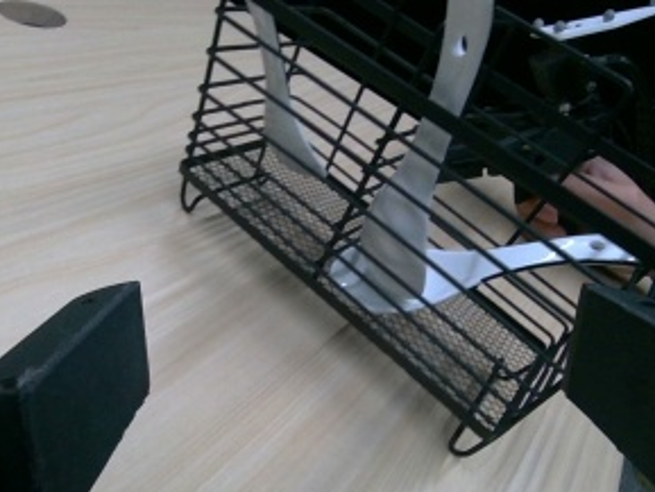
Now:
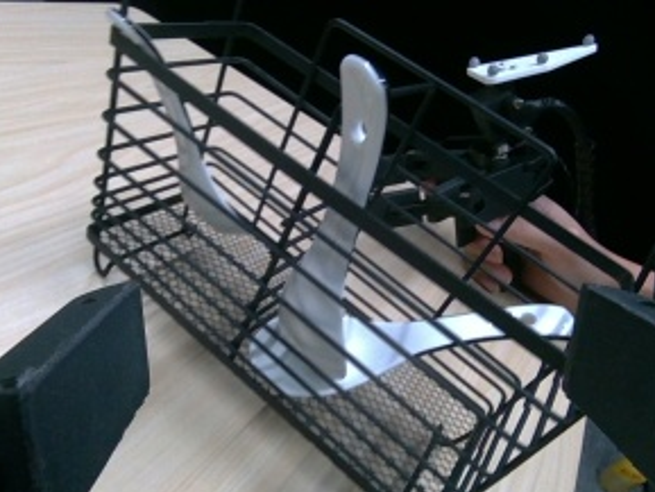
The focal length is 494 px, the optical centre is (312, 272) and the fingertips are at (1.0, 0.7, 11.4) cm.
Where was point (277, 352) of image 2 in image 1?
[363, 268]
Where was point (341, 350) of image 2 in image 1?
[428, 261]
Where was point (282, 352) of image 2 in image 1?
[367, 268]
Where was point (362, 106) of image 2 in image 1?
[469, 18]
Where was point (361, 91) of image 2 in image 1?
[471, 3]
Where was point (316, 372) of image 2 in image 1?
[398, 286]
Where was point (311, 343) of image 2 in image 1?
[398, 259]
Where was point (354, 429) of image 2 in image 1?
[435, 339]
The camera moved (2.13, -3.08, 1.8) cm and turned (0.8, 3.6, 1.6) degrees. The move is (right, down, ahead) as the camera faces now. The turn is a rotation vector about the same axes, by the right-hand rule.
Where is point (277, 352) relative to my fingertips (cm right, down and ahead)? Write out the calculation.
In image 1: (363, 268)
Lens distortion: small
Corrected for the turn = (363, 268) rotated by (-0.8, -3.6, -1.6) degrees = (332, 274)
Shift in y = 274 - 352 = -78 px
Pixels from centre = 274 - 272 = 2 px
Depth = (focal length × move down - pixels from centre × move ahead) / shift = (494 × (-3.08) - 2 × 1.8) / (-78) = (-1521.52 - 3.6) / (-78) = -1525.12 / (-78) = 19.6 cm
Right of the camera = (x - centre x) × depth / focal length = (277 - 312) × 19.6 / 494 = -1.4 cm
Down from the camera = (y - centre y) × depth / focal length = (352 - 272) × 19.6 / 494 = 3.2 cm
From the fingertips = (right, down, depth) - fingertips = (-1.4, 3.2, 19.6) - (1.0, 0.7, 11.4) = (-2.4, 2.5, 8.2) cm
Would closing now pinch that exact spot? no
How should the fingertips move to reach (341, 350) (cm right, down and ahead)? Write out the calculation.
In image 1: (428, 261)
Lens distortion: small
Corrected for the turn = (428, 261) rotated by (-0.8, -3.6, -1.6) degrees = (395, 265)
Shift in y = 265 - 350 = -85 px
Pixels from centre = 265 - 272 = -7 px
Depth = (focal length × move down - pixels from centre × move ahead) / shift = (494 × (-3.08) - (-7) × 1.8) / (-85) = (-1521.52 - (-12.6)) / (-85) = -1508.92 / (-85) = 17.8 cm
Right of the camera = (x - centre x) × depth / focal length = (341 - 312) × 17.8 / 494 = 1.0 cm
Down from the camera = (y - centre y) × depth / focal length = (350 - 272) × 17.8 / 494 = 2.8 cm
From the fingertips = (right, down, depth) - fingertips = (1.0, 2.8, 17.8) - (1.0, 0.7, 11.4) = (0.0, 2.1, 6.4) cm
Would closing now pinch that exact spot? no
